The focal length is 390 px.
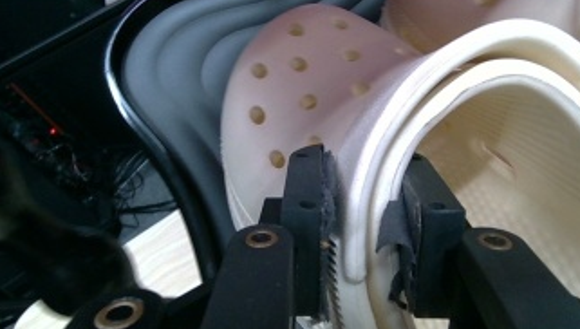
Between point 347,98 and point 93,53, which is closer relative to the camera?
point 347,98

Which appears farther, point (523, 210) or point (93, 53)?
point (93, 53)

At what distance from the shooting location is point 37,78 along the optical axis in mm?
1626

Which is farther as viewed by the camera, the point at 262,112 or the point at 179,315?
the point at 262,112

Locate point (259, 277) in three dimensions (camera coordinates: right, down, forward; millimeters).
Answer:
(-5, 18, 62)

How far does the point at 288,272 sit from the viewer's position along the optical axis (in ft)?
0.205

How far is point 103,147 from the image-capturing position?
6.050 ft

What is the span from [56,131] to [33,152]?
0.210 meters

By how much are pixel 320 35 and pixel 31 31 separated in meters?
1.427

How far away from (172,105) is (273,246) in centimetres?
19.4

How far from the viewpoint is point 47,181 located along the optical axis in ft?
4.545

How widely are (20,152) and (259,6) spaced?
146.4cm

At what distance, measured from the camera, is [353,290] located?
7.9cm

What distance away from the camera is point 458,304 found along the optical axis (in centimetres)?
7.0

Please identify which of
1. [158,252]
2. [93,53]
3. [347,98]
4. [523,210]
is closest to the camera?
[347,98]

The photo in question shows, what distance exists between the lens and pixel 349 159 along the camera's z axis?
88 millimetres

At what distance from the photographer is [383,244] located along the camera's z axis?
0.078 metres

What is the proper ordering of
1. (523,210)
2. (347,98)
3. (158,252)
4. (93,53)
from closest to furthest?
(347,98), (523,210), (158,252), (93,53)

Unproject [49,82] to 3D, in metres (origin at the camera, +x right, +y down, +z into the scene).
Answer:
(-0.953, -0.329, 1.629)

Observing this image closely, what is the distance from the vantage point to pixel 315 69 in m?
0.144

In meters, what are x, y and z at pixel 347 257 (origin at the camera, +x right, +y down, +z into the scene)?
(0.012, 0.019, 0.079)

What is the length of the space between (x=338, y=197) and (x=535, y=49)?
0.167ft

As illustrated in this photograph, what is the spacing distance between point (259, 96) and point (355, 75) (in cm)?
3.7
